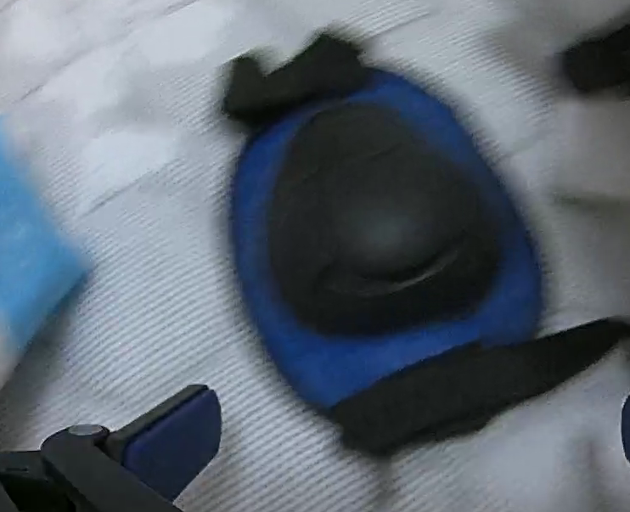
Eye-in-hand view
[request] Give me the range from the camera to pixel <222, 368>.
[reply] 18.6 centimetres from the camera.
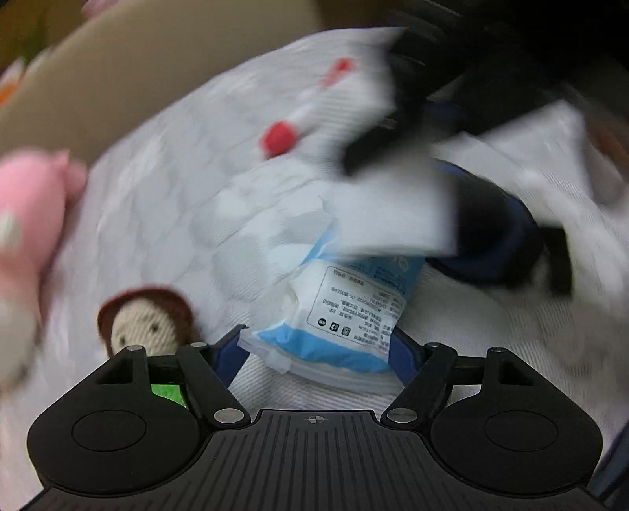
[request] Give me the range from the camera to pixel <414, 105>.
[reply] 9.0 centimetres from the camera.
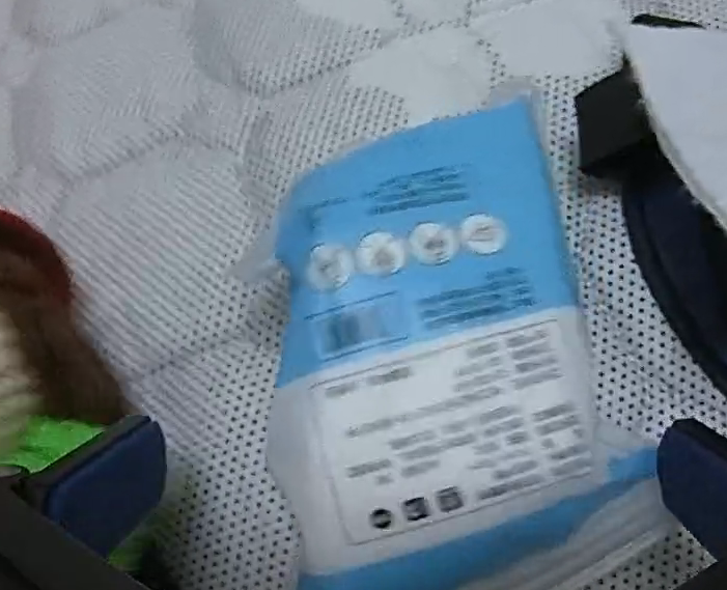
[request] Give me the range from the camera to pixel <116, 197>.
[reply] 22.5 centimetres from the camera.
